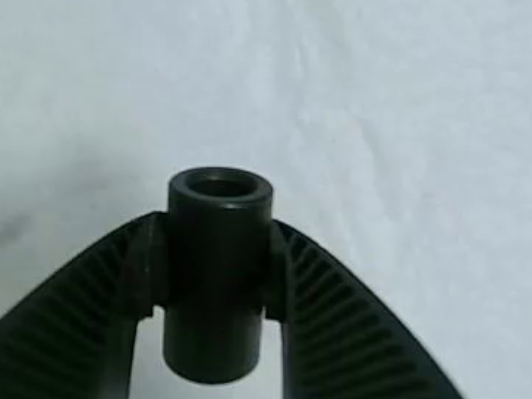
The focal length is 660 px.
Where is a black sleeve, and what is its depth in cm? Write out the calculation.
Location: (219, 269)
Endpoints: (217, 383), (221, 168)
Apparent size = sqrt((221 - 217)^2 + (383 - 168)^2) = 215 px
Real size ≈ 4.4 cm
Distance from the camera = focal length * real size / apparent size = 660 * 4.4 / 215 = 13.5 cm
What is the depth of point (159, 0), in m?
0.191
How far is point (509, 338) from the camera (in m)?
0.168
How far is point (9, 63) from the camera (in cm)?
19.1
